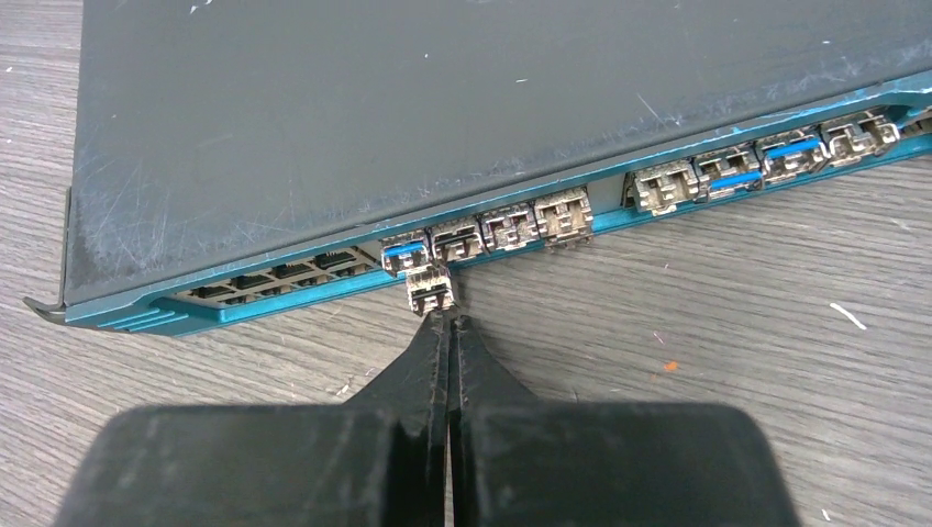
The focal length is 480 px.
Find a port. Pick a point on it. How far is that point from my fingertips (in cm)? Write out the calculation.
Where the fingertips would meet: at (450, 327), depth ≈ 14.9 cm
Port: at (665, 183), depth ≈ 11.5 cm
Ahead = object depth - fingertip depth = 11.5 - 14.9 = -3.4 cm
Right of the fingertips ≈ 5.3 cm
Down from the fingertips ≈ -3.9 cm
Total distance = sqrt(ahead^2 + right^2 + down^2) = sqrt((-3.4)^2 + 5.3^2 + (-3.9)^2) = 7.4 cm
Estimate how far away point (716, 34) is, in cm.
11.0
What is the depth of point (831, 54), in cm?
10.2
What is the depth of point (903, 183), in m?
0.131
